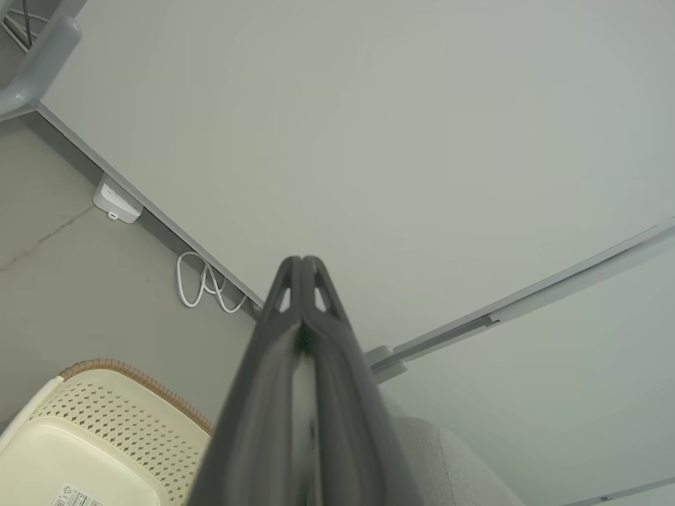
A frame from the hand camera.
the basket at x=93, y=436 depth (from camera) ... 44.7 centimeters
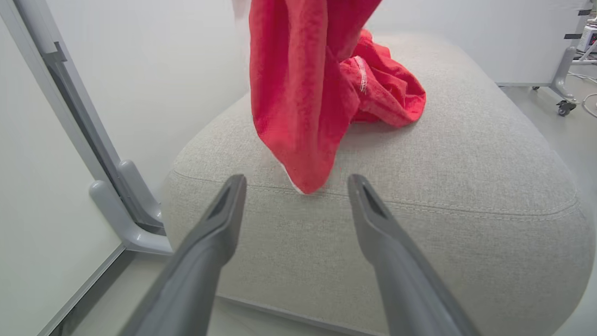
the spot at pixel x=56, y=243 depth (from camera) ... 48.6 centimeters
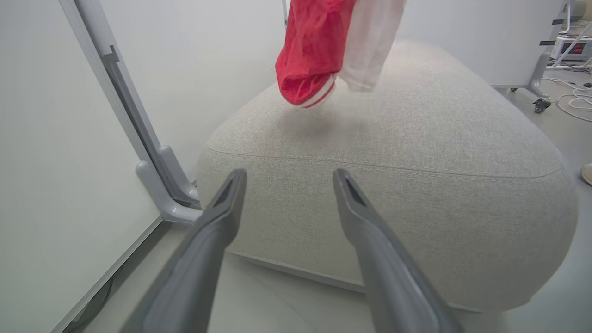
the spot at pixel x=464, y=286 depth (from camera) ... 28.9 centimeters
